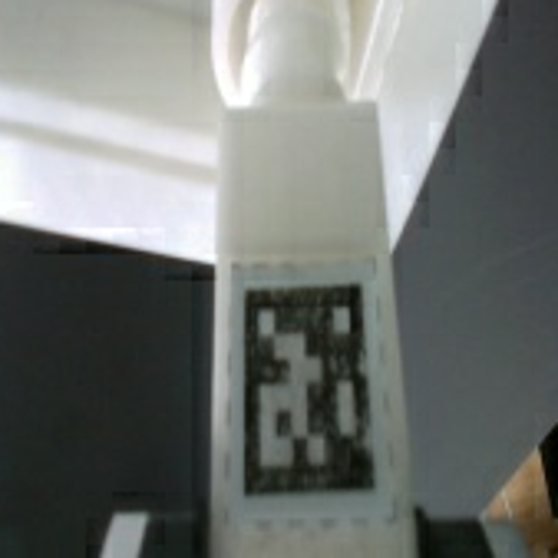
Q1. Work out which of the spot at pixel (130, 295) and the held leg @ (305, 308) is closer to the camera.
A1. the held leg @ (305, 308)

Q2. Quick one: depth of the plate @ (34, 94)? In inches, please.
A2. about 5.1 in

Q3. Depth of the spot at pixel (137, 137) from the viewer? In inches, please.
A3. about 5.4 in

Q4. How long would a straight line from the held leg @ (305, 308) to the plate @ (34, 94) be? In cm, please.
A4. about 8.9 cm

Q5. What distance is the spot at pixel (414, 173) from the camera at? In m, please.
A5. about 0.148 m

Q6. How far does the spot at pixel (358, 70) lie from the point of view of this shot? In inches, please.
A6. about 5.2 in

